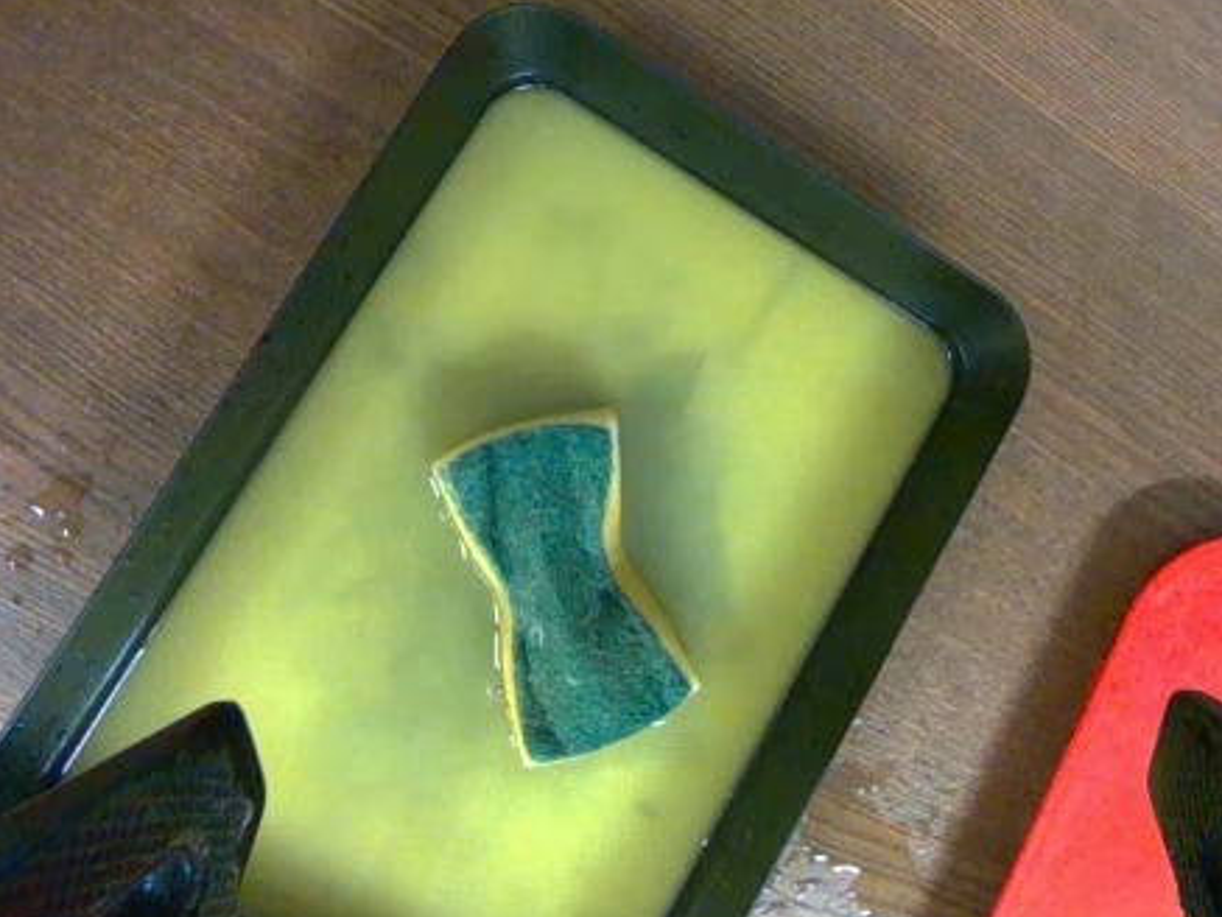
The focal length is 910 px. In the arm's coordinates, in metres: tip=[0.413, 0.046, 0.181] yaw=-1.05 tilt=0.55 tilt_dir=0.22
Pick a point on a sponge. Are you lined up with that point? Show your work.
Sponge: pixel (594, 666)
Spot straight below the gripper: (605, 588)
Offset right in the image ~ -0.002 m
Offset up in the image ~ -0.022 m
Image right, in the arm's axes = (cos(yaw), sin(yaw)) = (cos(-1.05), sin(-1.05)) = (0.498, -0.867)
Image up, in the arm's axes = (-sin(yaw), cos(yaw)) = (0.867, 0.498)
Move = offset right * image right + offset up * image up = -0.002 * (0.498, -0.867) + (-0.022) * (0.867, 0.498) = (-0.020, -0.009) m
Goal = tip + move = (0.413, 0.046) + (-0.020, -0.009) = (0.393, 0.037) m
Distance to move = sqrt((-0.020)**2 + (-0.009)**2) = 0.022 m
Lined up (within 0.02 m)? 0.022 >= 0.02, so no
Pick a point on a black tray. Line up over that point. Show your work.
Black tray: pixel (527, 46)
Spot straight below the gripper: (605, 588)
Offset right in the image ~ -0.024 m
Offset up in the image ~ 0.155 m
Image right, in the arm's axes = (cos(yaw), sin(yaw)) = (cos(-1.05), sin(-1.05)) = (0.498, -0.867)
Image up, in the arm's axes = (-sin(yaw), cos(yaw)) = (0.867, 0.498)
Move = offset right * image right + offset up * image up = -0.024 * (0.498, -0.867) + 0.155 * (0.867, 0.498) = (0.122, 0.098) m
Goal = tip + move = (0.413, 0.046) + (0.122, 0.098) = (0.535, 0.144) m
Distance to move = sqrt(0.122**2 + 0.098**2) = 0.156 m
Lined up before the move (within 0.02 m)? 0.156 >= 0.02, so no
